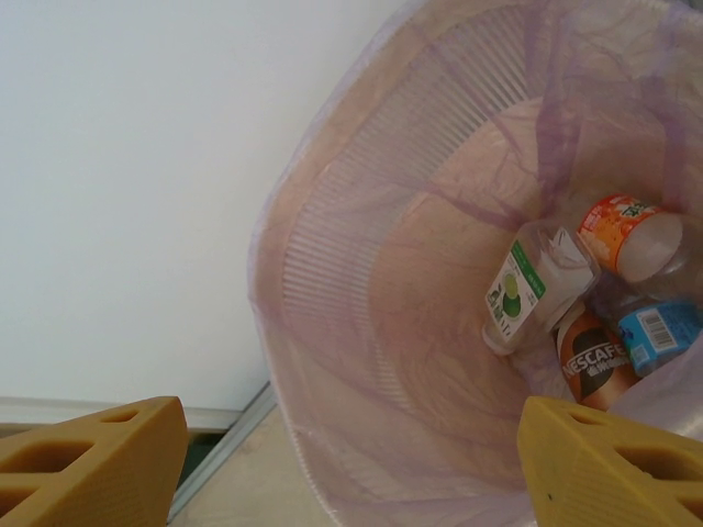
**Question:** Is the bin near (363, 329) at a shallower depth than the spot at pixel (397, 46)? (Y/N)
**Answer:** N

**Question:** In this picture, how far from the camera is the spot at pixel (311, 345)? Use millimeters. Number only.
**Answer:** 287

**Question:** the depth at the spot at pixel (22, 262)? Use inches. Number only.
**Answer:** 20.1

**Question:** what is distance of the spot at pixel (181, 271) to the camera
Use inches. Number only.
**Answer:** 23.9

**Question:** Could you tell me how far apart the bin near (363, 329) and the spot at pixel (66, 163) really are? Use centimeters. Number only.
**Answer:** 36.8

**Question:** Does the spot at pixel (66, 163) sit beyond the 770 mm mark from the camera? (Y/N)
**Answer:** N

